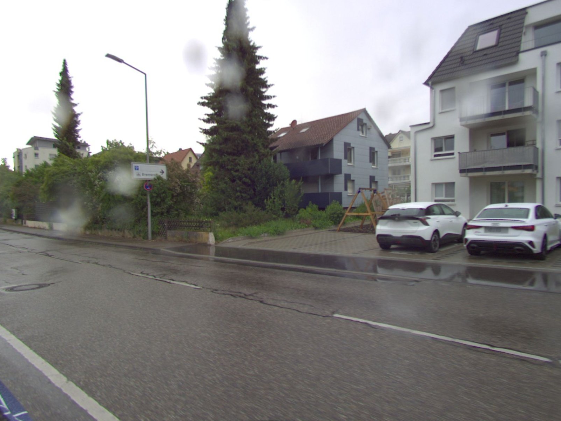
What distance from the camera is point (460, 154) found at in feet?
69.9

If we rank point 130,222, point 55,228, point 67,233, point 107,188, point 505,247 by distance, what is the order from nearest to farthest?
point 505,247, point 130,222, point 107,188, point 67,233, point 55,228

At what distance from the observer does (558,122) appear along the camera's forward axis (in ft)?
59.6

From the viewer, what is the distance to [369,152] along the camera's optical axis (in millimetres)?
32997

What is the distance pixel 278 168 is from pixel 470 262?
15.9m

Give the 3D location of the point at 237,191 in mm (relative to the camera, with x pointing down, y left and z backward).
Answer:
(-1277, 2917, -23413)

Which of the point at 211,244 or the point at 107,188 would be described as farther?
the point at 107,188

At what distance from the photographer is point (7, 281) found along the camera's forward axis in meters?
7.99

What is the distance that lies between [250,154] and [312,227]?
25.1ft

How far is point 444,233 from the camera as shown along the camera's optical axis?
10.1m

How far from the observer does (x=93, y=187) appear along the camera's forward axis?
72.7ft

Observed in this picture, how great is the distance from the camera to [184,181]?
18846 mm

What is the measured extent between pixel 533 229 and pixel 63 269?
12.2m

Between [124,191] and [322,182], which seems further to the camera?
[322,182]

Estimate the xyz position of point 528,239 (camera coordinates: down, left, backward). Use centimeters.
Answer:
(67, -597, -863)

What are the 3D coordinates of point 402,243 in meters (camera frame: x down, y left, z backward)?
(1.00, -3.77, -10.96)

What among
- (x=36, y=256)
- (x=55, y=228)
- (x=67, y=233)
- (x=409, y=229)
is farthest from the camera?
(x=55, y=228)

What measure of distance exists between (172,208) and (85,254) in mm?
6162

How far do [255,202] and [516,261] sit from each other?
1655 cm

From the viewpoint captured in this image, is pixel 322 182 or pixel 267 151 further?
pixel 322 182

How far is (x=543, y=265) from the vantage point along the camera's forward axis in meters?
8.42

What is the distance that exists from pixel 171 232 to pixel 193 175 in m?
3.67

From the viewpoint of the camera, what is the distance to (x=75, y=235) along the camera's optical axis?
23.7m
